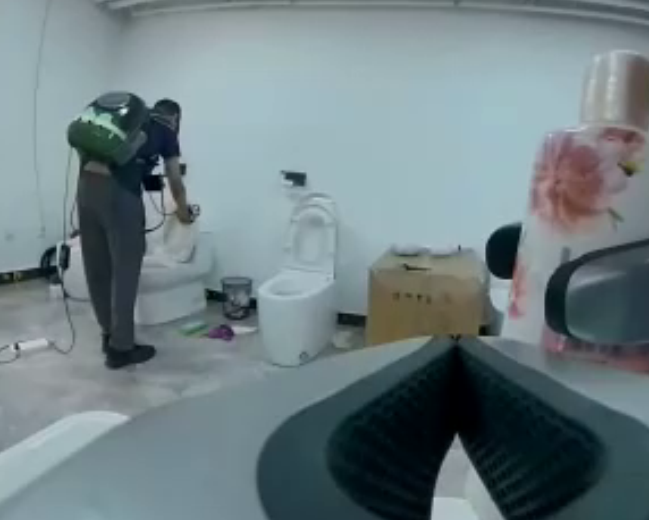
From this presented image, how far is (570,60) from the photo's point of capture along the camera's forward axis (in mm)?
1753

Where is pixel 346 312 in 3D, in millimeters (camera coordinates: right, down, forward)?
(153, 391, 2678)

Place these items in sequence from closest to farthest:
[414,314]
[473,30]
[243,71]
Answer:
[414,314]
[473,30]
[243,71]

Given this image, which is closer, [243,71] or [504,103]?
[504,103]

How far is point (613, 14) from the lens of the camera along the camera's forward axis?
1427mm

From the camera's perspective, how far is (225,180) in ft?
9.20

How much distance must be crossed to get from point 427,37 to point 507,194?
1334 millimetres

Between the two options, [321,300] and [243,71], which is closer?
[321,300]

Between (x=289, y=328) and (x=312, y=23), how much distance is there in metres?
2.21

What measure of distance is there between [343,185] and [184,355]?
150.8 cm

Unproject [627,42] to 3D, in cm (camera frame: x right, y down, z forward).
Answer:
(222.7, -158.9, 154.0)

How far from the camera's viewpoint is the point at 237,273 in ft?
9.51

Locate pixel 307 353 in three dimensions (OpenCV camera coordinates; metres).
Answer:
(-0.110, 0.548, 2.151)

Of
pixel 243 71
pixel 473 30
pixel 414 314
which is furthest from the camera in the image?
pixel 243 71

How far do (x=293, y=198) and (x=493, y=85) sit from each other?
5.646ft

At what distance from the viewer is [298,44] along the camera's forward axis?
242.5 cm

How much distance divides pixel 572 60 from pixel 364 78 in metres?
1.63

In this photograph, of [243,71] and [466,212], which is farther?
[243,71]

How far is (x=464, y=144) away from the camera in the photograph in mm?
2166

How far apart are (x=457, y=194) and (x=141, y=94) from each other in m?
2.94

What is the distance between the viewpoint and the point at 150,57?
2.90 metres

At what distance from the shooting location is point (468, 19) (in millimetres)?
1950

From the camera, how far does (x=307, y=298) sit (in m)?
2.04
